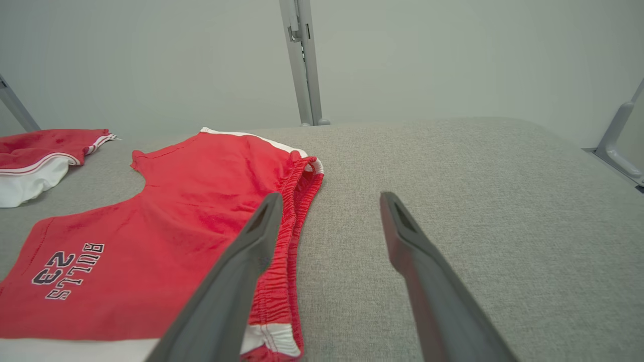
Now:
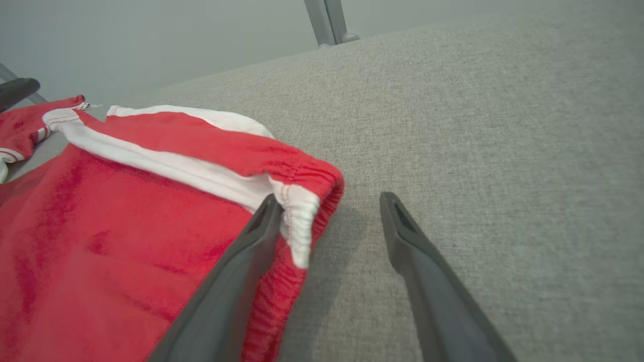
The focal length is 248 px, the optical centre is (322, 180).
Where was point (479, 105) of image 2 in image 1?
[390, 156]
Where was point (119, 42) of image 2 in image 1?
[141, 95]
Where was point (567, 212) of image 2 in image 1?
[414, 187]
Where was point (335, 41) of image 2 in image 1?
[313, 122]
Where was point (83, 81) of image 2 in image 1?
[89, 118]
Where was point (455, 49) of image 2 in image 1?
[383, 134]
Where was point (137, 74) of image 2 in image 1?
[145, 121]
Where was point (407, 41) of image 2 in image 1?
[362, 128]
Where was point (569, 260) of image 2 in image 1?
[413, 198]
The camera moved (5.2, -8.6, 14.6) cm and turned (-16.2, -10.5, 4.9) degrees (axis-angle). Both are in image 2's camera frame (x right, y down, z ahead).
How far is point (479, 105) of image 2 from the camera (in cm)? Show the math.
Match in image 1: (390, 156)
Lens distortion: small
With the camera's turn undone = (390, 156) rotated by (16.2, 10.5, -4.9) degrees = (444, 67)
Shift in y = 67 - 105 = -38 px
Pixels from centre = 67 - 180 = -113 px
Depth = (focal length * move down - pixels from centre * move ahead) / shift = (248 * (-8.6) - (-113) * 14.6) / (-38) = (-2132.8 - (-1649.8)) / (-38) = -483 / (-38) = 12.7 cm
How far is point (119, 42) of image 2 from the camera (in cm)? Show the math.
Match in image 1: (141, 95)
Lens distortion: too large to triangulate
Estimated depth: about 57.9 cm
